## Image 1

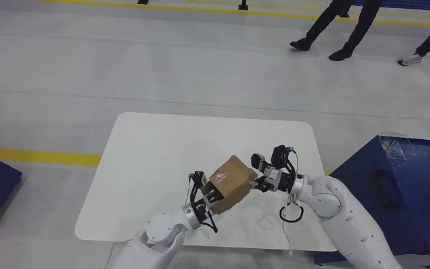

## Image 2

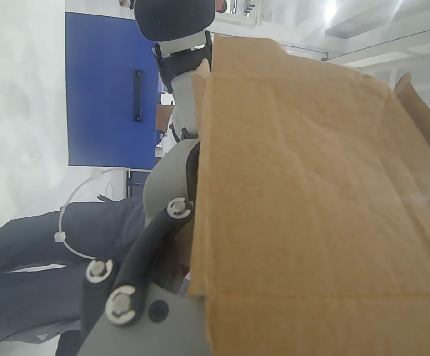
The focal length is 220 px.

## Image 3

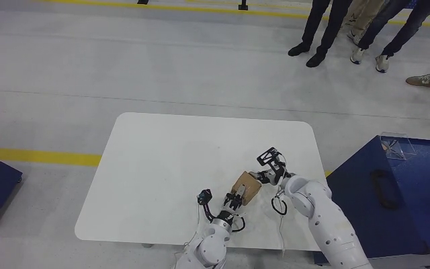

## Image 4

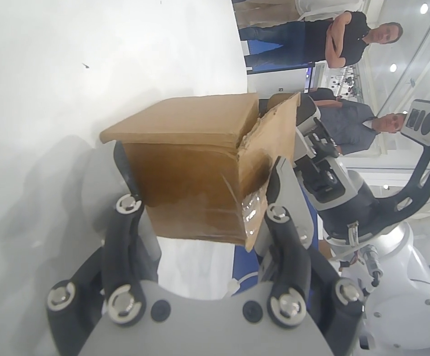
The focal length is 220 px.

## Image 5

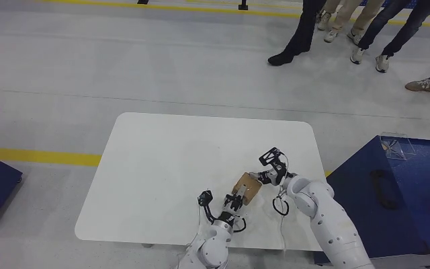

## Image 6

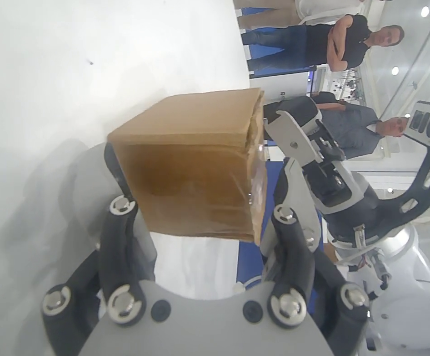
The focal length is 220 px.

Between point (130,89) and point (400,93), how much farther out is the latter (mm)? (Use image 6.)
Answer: 4650
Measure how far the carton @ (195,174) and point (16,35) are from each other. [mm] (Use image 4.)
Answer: 95
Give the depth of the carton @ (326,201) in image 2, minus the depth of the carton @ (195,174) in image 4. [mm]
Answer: -42
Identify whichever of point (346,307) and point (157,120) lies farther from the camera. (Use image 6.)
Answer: point (157,120)
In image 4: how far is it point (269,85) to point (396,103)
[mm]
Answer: 3406
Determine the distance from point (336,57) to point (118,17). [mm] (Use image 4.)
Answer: 2341
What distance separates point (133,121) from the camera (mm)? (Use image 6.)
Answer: 132
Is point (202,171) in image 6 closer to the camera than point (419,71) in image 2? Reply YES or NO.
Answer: YES.
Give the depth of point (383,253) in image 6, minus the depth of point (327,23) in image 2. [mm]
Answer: -4822
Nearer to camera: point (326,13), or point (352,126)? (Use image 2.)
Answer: point (352,126)
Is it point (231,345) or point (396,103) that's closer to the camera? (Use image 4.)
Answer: point (231,345)
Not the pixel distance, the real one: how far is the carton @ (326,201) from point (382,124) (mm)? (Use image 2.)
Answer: 47
